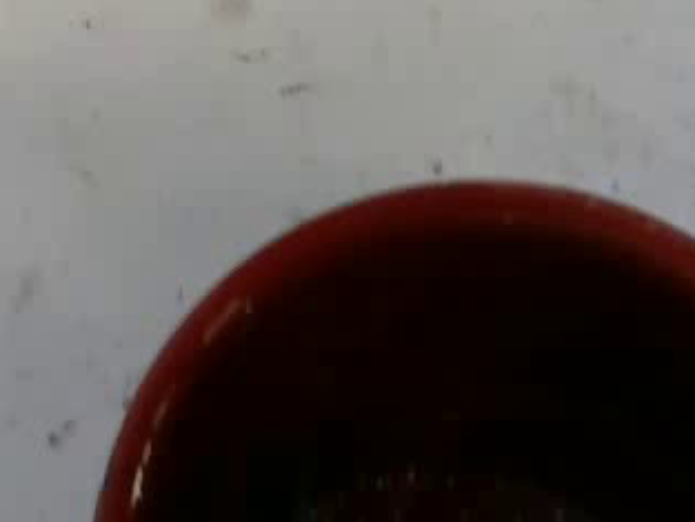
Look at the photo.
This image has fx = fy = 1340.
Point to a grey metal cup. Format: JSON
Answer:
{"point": null}
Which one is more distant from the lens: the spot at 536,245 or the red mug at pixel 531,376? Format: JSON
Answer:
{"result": "red mug at pixel 531,376"}
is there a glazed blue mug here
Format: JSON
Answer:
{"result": false}
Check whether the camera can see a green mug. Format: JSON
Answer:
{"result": false}
